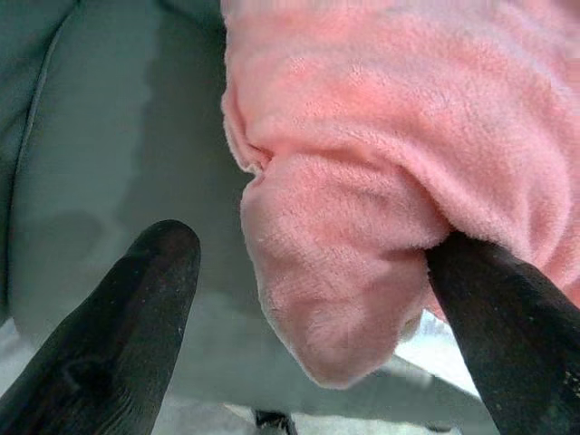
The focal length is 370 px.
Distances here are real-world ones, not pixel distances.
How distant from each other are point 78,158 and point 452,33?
196 mm

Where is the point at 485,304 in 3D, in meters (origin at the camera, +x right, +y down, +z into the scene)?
(0.040, 0.018, 0.077)

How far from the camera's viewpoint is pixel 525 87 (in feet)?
0.28

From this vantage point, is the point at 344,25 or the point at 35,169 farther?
the point at 35,169

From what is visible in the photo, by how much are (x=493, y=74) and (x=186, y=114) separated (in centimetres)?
16.5

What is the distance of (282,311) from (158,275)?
0.04 m

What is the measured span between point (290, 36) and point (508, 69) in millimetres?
56

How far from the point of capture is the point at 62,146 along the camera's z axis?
204 millimetres

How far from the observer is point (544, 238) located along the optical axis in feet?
0.32

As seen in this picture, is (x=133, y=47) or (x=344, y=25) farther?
(x=133, y=47)

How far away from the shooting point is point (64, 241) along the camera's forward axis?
19.4cm

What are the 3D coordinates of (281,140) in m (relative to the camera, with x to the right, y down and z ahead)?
(-0.003, -0.020, 0.095)

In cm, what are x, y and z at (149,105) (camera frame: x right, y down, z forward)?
(-8.2, -6.3, 21.0)

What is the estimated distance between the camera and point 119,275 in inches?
2.87

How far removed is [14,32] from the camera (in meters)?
0.20

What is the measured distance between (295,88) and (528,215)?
0.07m

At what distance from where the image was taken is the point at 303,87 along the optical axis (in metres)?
0.09

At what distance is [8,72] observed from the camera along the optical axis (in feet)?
0.65

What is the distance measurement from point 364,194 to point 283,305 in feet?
0.12

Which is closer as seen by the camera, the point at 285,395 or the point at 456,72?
the point at 456,72

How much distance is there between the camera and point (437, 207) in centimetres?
8.6
